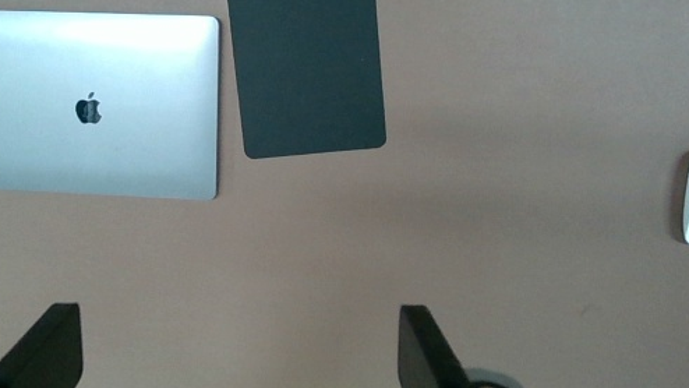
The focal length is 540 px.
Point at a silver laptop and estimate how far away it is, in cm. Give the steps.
Position in the image: (84, 102)
Endpoints: (85, 191), (89, 13)
Size in pixels = √((89 - 85)² + (191 - 13)²) = 178 px
True size ≈ 20.8 cm
Depth = focal length × true size / size in pixels = 540 × 20.8 / 178 = 63.1 cm
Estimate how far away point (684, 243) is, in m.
0.623
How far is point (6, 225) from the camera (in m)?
0.657
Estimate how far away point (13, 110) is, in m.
0.628
